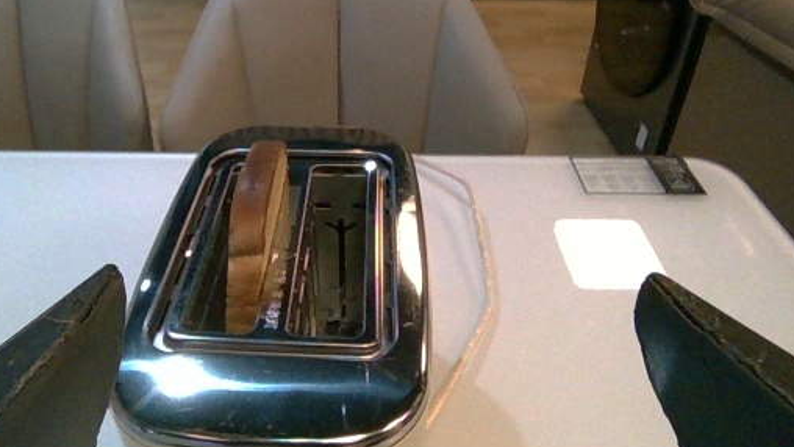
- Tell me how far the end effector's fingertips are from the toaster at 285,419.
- 0.19 m
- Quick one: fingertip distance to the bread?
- 0.24 m
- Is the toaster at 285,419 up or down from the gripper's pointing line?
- down
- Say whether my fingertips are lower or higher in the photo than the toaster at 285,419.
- higher
